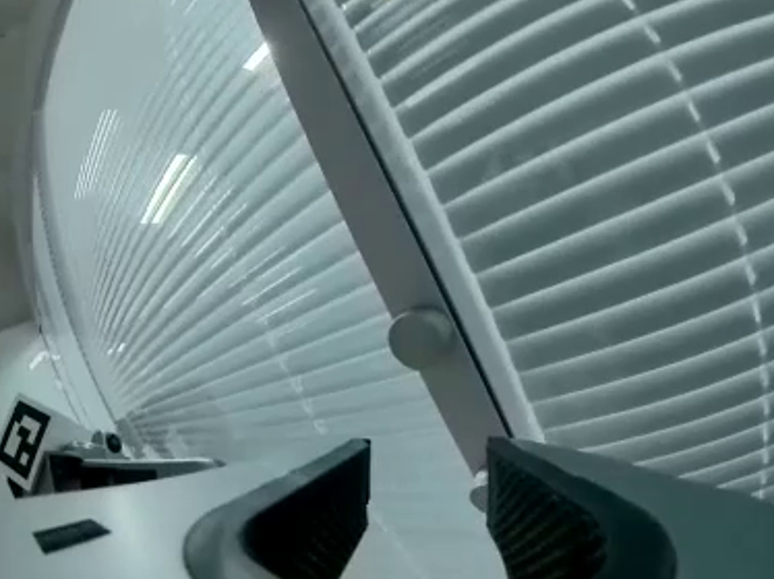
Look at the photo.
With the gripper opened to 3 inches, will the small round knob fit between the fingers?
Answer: yes
